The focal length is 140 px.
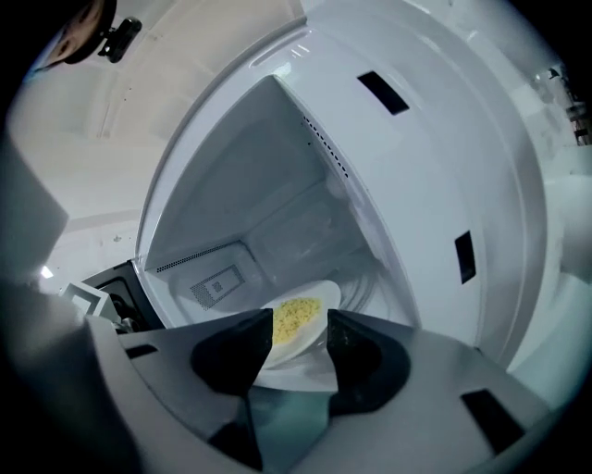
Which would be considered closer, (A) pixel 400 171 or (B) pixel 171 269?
(A) pixel 400 171

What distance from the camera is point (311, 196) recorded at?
1.051 ft

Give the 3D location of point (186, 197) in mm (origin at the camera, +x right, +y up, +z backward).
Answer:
(-97, 35, -99)

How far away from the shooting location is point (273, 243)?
14.95 inches

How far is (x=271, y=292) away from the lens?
0.370 metres

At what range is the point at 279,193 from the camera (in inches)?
10.72

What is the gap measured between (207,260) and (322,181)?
0.310m

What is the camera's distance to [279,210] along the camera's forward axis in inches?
13.72

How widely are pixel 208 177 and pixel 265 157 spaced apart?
0.056 meters

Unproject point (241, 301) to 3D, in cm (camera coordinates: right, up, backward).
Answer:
(-13.6, -15.1, -30.7)

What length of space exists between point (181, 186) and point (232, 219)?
16.7 centimetres

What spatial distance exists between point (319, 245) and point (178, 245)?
29.2cm

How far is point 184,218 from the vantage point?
130mm

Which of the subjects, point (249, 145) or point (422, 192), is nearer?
point (422, 192)

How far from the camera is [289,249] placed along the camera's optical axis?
0.371 metres

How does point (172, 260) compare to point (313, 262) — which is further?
point (313, 262)

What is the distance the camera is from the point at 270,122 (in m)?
0.077
